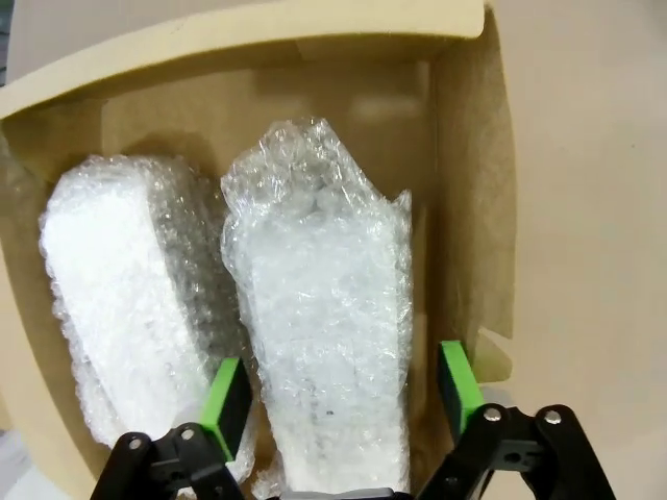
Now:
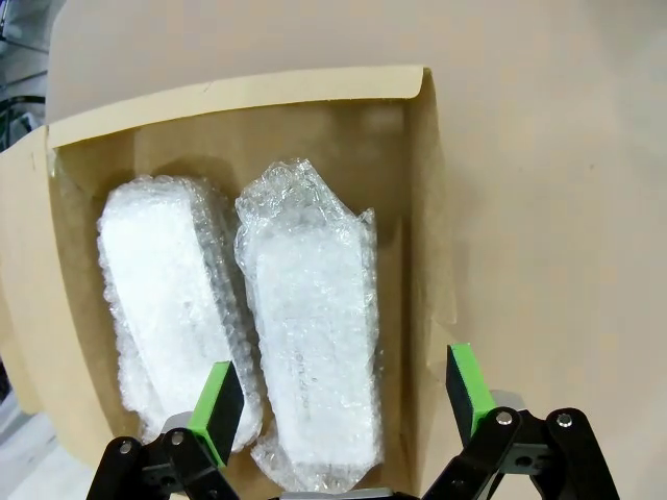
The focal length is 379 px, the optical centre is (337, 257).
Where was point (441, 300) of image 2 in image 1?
[496, 311]
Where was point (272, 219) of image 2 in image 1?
[274, 205]
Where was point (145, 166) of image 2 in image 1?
[113, 143]
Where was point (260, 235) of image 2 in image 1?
[256, 228]
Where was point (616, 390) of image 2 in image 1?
[645, 391]
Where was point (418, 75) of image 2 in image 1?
[480, 9]
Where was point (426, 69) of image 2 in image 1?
[488, 4]
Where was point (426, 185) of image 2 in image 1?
[478, 161]
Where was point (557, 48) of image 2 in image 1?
[596, 13]
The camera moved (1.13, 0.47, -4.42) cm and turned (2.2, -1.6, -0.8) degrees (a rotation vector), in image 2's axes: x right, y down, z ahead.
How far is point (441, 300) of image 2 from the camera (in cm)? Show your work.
Match in image 1: (496, 311)
Lens distortion: too large to triangulate
Estimated depth ≈ 16.2 cm
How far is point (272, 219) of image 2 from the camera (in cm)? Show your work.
Match in image 1: (274, 205)
Lens distortion: small
With the camera's turn undone = (274, 205) rotated by (-2.2, 1.6, 0.8) degrees = (286, 219)
Parallax in x = 286 - 272 = 14 px
Pixels from centre = 286 - 337 = -51 px
Depth = (focal length × move right - pixels from centre × move ahead) / parallax = (379 × 1.13 - (-51) × (-4.42)) / 14 = (428.27 - 225.42) / 14 = 202.85 / 14 = 14.5 cm
